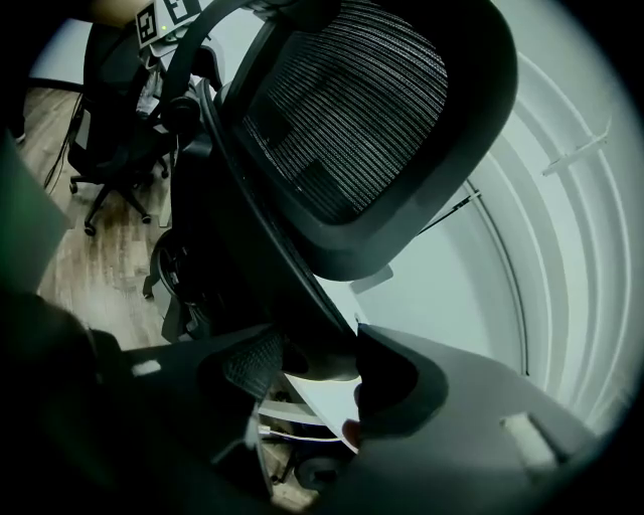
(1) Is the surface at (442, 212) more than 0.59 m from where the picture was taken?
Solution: Yes.
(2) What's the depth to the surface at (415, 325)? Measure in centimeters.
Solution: 90.7 cm.
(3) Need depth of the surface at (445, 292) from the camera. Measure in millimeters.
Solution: 824 mm.
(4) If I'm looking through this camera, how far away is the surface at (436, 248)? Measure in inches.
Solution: 33.2 in.
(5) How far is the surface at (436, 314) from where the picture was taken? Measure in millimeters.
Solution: 846 mm.
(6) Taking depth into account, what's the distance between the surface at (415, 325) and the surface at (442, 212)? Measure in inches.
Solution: 30.8 in.
